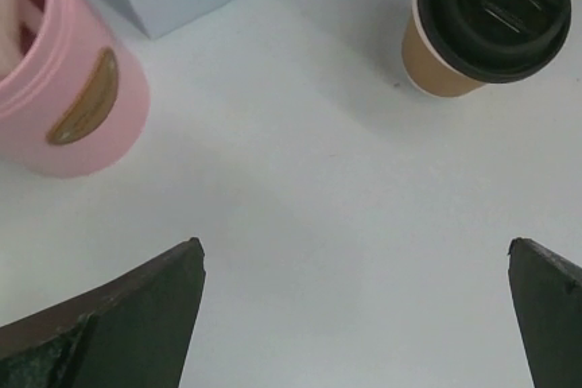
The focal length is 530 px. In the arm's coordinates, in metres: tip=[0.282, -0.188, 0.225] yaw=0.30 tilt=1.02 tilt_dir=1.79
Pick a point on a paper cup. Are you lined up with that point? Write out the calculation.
Paper cup: pixel (69, 111)
Going straight down, the gripper lands at: (316, 256)
Error right in the picture ~ -0.126 m
Error up in the picture ~ 0.070 m
Picture right, in the arm's axes = (cos(yaw), sin(yaw)) = (cos(0.30), sin(0.30)) = (0.955, 0.296)
Picture up, in the arm's axes = (-sin(yaw), cos(yaw)) = (-0.296, 0.955)
Move = error right * picture right + error up * picture up = -0.126 * (0.955, 0.296) + 0.070 * (-0.296, 0.955) = (-0.141, 0.030) m
Target = tip + move = (0.282, -0.188) + (-0.141, 0.030) = (0.141, -0.158) m
Length of the move = sqrt((-0.141)**2 + 0.030**2) = 0.144 m
Lined up (within 0.02 m)? 0.144 >= 0.02, so no
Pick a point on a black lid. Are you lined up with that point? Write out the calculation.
Black lid: pixel (495, 2)
Going straight down, the gripper lands at: (316, 256)
Error right in the picture ~ 0.092 m
Error up in the picture ~ 0.137 m
Picture right, in the arm's axes = (cos(yaw), sin(yaw)) = (cos(0.30), sin(0.30)) = (0.955, 0.296)
Picture up, in the arm's axes = (-sin(yaw), cos(yaw)) = (-0.296, 0.955)
Move = error right * picture right + error up * picture up = 0.092 * (0.955, 0.296) + 0.137 * (-0.296, 0.955) = (0.047, 0.158) m
Target = tip + move = (0.282, -0.188) + (0.047, 0.158) = (0.329, -0.030) m
Length of the move = sqrt(0.047**2 + 0.158**2) = 0.165 m
Lined up (within 0.02 m)? 0.165 >= 0.02, so no
